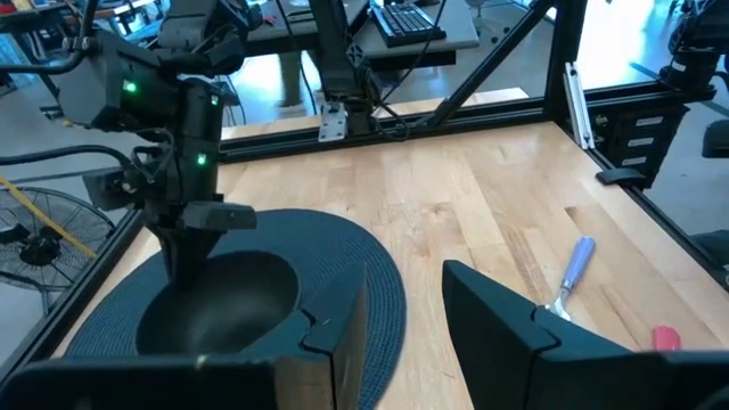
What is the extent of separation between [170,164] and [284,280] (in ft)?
0.487

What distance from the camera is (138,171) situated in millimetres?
313

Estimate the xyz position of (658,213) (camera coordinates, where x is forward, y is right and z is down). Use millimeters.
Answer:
(450, 359, 5)

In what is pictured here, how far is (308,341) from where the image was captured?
62 mm

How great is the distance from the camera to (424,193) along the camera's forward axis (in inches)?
21.60

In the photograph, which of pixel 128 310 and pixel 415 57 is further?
pixel 415 57

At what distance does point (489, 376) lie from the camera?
0.076 m

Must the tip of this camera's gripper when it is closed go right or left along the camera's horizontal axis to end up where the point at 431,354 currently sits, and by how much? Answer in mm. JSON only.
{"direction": "right", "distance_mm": 49}

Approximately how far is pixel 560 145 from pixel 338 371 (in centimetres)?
64.1

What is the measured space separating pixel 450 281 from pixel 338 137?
613mm

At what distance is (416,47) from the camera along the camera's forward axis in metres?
0.939

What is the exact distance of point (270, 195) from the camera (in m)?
0.598

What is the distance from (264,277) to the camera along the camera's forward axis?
0.372m

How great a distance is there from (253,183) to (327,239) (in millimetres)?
219

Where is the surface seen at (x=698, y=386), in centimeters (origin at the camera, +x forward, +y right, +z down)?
(3.6, 3.2, 1.7)

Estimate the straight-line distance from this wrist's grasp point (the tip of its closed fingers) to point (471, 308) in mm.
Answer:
29

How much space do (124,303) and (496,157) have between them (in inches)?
22.12

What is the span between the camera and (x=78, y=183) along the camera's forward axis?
2.630 meters

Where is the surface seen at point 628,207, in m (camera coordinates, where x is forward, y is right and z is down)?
(0.463, 0.330, -0.002)

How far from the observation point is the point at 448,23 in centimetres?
100.4

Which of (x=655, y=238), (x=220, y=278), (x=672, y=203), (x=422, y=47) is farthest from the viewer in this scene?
(x=672, y=203)

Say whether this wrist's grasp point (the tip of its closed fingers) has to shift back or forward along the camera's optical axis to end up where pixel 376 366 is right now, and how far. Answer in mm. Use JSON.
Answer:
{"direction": "forward", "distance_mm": 233}

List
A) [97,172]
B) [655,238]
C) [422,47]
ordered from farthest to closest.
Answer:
[422,47] → [655,238] → [97,172]

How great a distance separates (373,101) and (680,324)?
0.533m

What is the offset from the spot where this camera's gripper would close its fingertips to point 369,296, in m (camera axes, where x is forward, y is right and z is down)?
(0.296, -0.008, 0.077)

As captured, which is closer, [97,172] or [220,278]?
[97,172]

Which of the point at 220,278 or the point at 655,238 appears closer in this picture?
the point at 220,278
